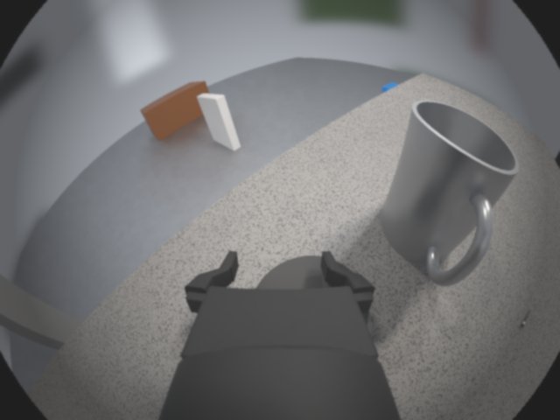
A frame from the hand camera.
the spot at (319, 194) distance along gripper axis (centimeters): 7
pre-approach fingertip alignment for the mug at (446, 189) (centimeters; positive means right and up): (+9, +6)
depth to the mug at (446, 189) (centimeters): 8
the spot at (276, 199) forward distance from tips along the tool axis (centimeters): 8
the spot at (319, 194) above/below tool axis (wrist cam) (centimeters; use signs: + is up): +3
Fingers up or down in cam image for the spot at (297, 261): down
